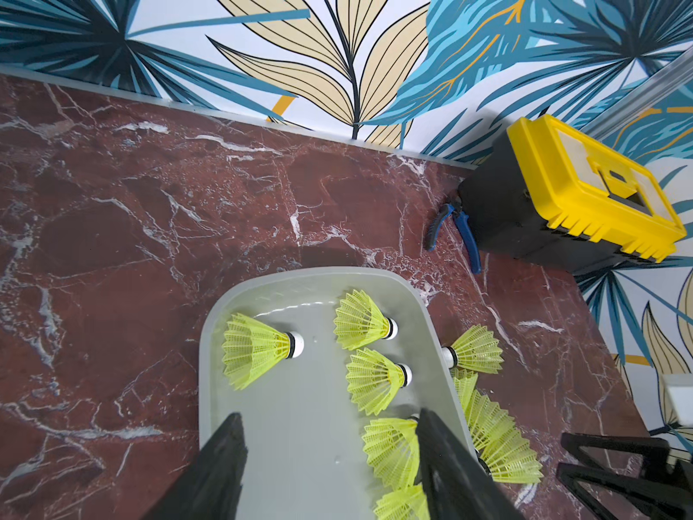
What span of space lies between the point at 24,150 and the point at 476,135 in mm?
716

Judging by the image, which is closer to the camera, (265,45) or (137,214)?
(137,214)

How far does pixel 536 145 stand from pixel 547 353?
0.335 m

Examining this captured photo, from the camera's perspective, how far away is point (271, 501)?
0.871 ft

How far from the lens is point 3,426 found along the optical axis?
0.208 meters

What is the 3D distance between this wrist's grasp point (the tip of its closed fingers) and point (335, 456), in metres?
0.254

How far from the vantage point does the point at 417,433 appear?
0.098 metres

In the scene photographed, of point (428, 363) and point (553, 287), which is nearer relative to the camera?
point (428, 363)

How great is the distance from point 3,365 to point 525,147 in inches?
25.81

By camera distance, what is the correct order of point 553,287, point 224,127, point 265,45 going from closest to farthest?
point 265,45 → point 224,127 → point 553,287

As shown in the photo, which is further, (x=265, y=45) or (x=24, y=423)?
(x=265, y=45)

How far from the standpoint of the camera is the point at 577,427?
496 millimetres

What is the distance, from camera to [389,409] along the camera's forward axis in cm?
35.4

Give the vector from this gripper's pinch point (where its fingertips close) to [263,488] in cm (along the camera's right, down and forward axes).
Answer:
(-7.2, 14.8, 17.1)

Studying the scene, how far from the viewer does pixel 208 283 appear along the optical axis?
31.6 centimetres

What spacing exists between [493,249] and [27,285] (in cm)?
64.4

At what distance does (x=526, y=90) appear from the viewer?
0.561 m

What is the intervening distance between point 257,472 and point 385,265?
0.941 feet

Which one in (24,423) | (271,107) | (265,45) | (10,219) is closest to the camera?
(24,423)

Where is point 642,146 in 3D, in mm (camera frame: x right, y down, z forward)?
(607, -219, 633)

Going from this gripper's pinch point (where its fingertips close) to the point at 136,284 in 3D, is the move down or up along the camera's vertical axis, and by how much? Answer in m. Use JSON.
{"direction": "up", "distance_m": 0.027}

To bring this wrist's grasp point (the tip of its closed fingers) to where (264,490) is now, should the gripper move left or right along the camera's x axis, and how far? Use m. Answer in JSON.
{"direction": "left", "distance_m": 0.071}

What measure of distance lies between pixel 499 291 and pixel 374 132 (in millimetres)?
357

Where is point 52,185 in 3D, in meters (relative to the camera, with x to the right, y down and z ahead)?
(-0.303, -0.072, 0.282)

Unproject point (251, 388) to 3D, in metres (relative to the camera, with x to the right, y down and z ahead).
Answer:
(-0.097, 0.123, 0.292)

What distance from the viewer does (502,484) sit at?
39.2 centimetres

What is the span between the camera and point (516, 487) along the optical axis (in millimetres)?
400
